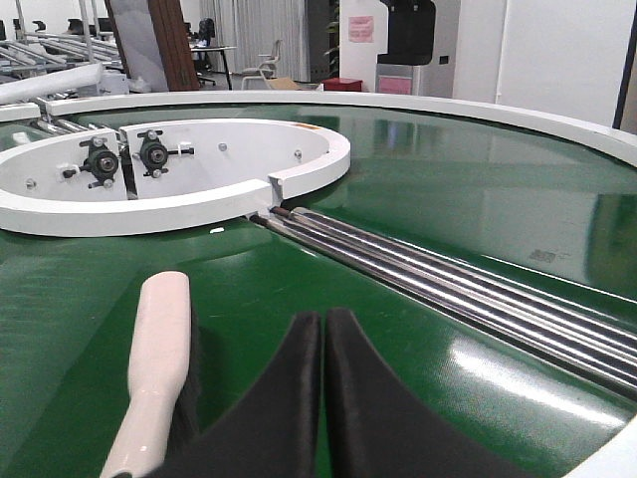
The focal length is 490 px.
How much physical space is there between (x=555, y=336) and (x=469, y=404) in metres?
0.132

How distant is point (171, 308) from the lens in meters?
0.363

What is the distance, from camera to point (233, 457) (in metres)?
0.069

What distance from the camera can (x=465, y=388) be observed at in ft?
1.171

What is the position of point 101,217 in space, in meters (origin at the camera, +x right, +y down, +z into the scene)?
(-0.266, -0.004, 0.604)

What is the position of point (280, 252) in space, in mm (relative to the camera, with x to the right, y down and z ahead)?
(-46, 37, 576)

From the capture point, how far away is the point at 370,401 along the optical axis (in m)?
0.081

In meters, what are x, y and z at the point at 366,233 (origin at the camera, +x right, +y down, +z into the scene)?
(0.061, 0.016, 0.629)

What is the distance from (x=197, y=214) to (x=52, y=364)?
0.276 metres

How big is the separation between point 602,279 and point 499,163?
44.2 cm

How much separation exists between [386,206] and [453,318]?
297 mm

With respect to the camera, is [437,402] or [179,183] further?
[179,183]

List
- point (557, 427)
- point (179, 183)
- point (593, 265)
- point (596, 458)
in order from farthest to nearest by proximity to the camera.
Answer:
point (179, 183)
point (593, 265)
point (557, 427)
point (596, 458)

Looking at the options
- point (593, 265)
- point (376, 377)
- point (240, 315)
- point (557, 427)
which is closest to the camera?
point (376, 377)

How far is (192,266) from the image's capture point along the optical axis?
0.545m

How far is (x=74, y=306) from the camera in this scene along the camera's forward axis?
1.554 ft

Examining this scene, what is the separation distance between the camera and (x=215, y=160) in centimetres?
115.7

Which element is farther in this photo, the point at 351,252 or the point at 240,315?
the point at 351,252

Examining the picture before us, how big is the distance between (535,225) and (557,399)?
0.342 meters

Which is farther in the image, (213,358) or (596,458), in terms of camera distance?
(213,358)

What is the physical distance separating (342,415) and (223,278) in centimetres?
45.5

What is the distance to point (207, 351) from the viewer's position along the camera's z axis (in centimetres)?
40.7

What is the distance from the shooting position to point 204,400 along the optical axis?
1.160ft
